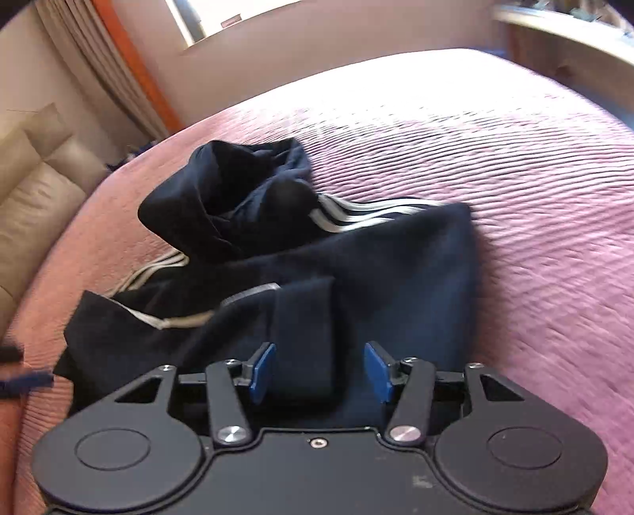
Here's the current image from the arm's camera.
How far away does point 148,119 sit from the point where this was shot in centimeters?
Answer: 151.1 cm
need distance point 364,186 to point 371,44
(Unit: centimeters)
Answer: 170.0 cm
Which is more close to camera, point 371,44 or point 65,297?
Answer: Point 65,297
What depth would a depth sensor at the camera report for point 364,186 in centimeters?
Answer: 35.5 cm
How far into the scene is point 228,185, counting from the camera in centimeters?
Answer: 39.2 cm
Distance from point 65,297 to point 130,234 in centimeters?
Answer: 22.0 cm
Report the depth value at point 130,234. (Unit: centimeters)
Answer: 52.2 cm
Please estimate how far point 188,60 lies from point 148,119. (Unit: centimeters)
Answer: 47.1 cm
